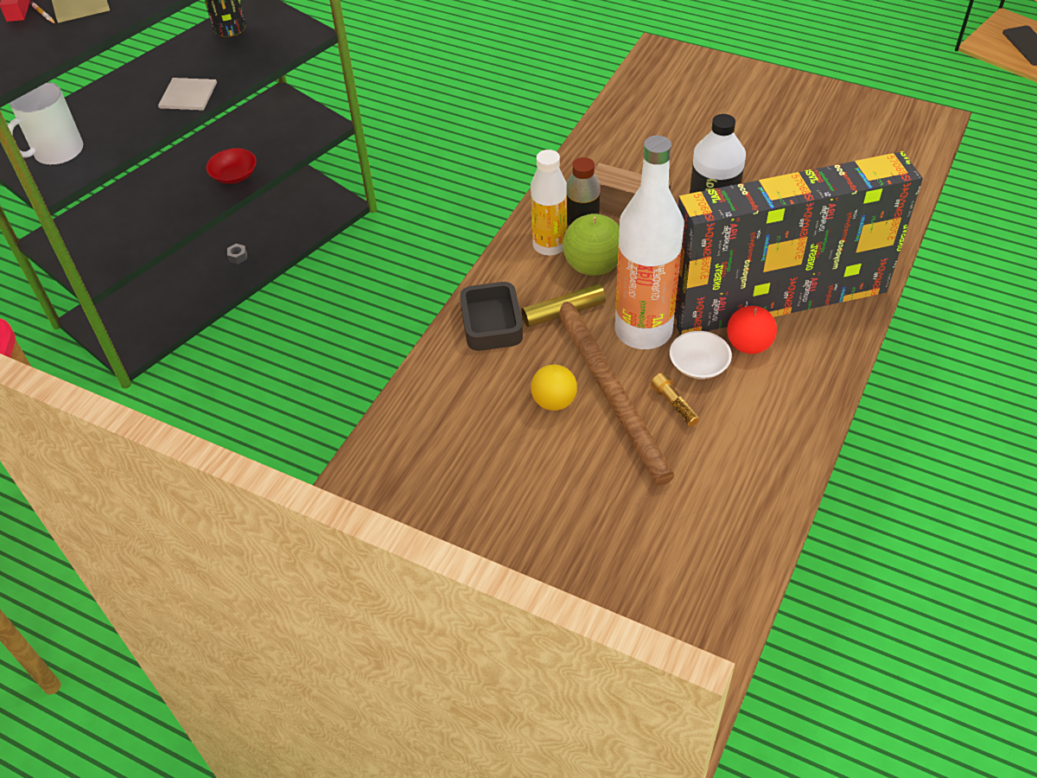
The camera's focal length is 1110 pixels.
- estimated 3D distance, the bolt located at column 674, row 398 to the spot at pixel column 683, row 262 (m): 0.17
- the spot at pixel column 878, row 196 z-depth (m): 1.34
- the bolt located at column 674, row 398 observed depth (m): 1.36
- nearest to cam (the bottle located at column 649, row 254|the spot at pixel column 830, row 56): bottle located at column 649, row 254
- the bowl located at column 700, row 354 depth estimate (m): 1.42
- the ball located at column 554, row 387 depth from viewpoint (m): 1.34
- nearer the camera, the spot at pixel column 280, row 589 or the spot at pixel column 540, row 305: spot at pixel column 280, row 589
